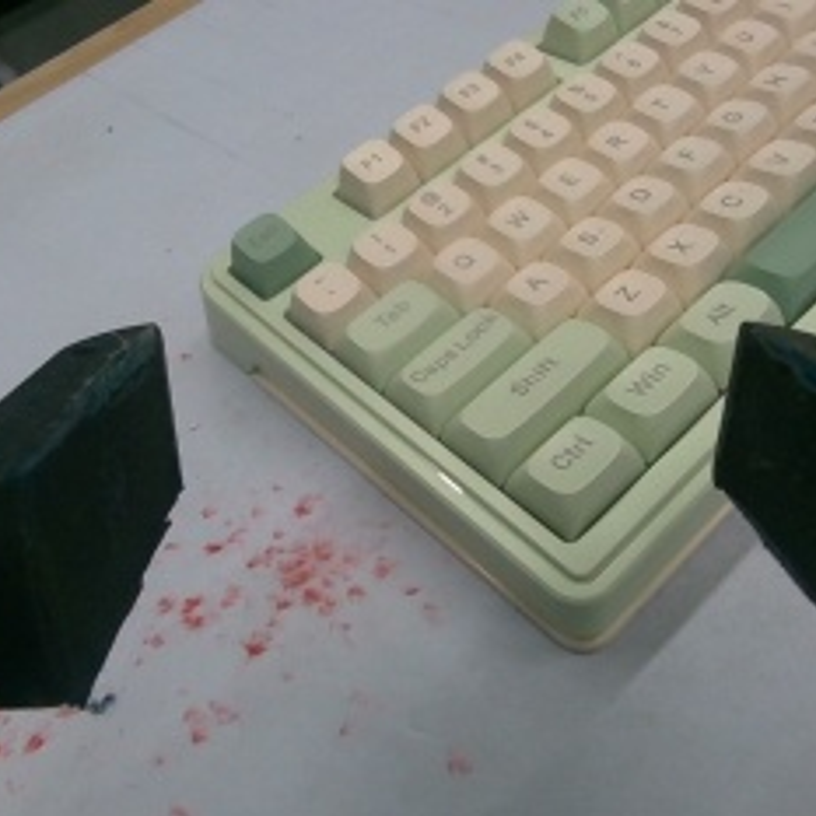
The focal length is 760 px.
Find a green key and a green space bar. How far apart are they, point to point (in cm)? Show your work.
Green key: pixel (271, 253), depth: about 19.5 cm
Green space bar: pixel (810, 250), depth: about 16.7 cm
Offset in the image plane: about 12.4 cm
Depth offset = 19.5 - 16.7 = 2.8 cm
Straight-line distance = sqrt(offset in the image plane^2 + depth offset^2) = sqrt(12.4^2 + 2.8^2) = 12.7 cm
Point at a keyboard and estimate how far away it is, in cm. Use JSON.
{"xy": [695, 166], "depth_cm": 18.8}
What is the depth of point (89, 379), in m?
0.089
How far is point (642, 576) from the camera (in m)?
0.146
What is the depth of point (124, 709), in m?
0.167
